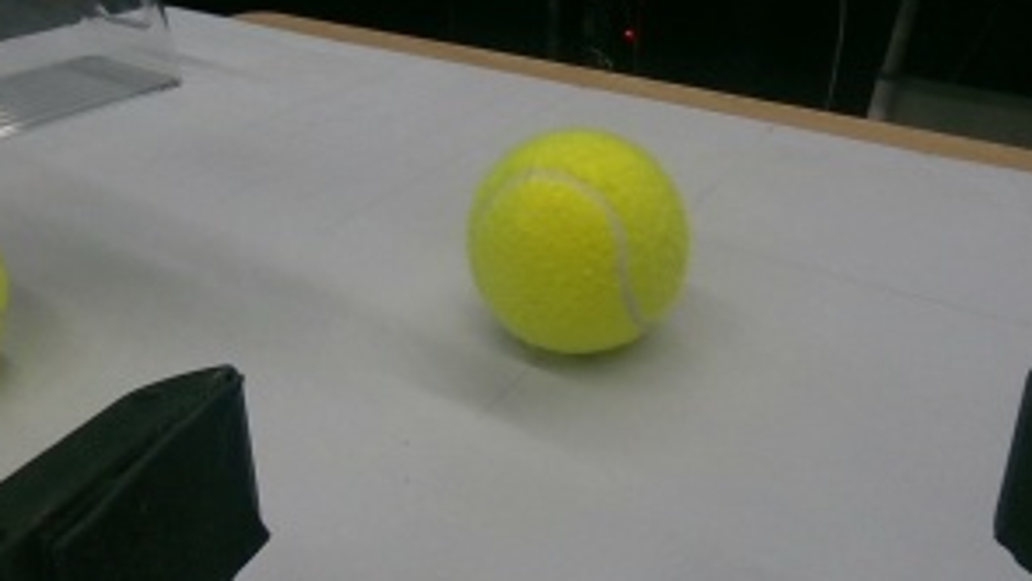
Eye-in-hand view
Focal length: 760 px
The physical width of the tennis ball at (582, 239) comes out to 2.4 inches.
